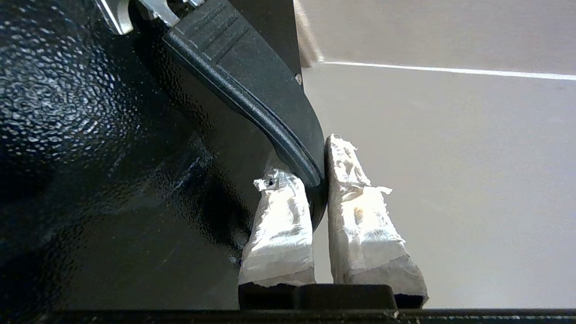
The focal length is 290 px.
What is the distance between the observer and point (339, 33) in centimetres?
41.9

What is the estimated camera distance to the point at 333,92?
18.78 inches

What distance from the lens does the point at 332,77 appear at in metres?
0.484
